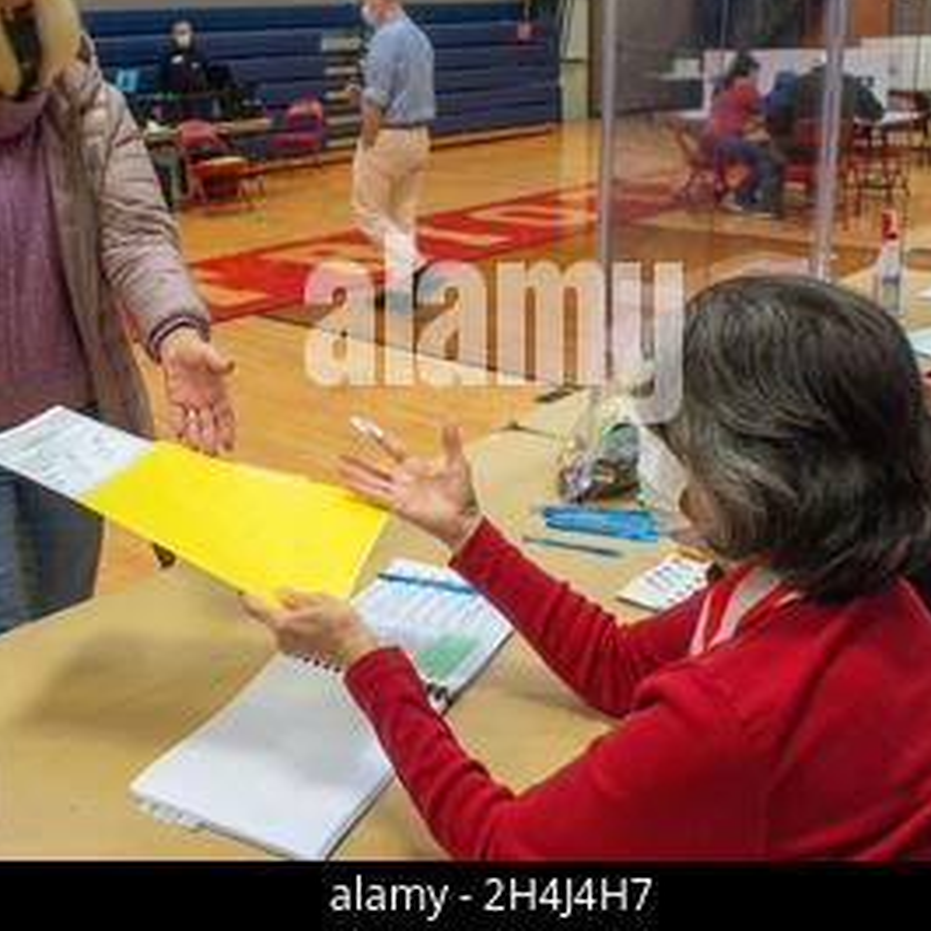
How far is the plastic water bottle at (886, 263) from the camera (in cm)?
294.5
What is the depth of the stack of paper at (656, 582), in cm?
155.2
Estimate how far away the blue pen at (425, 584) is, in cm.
157.4
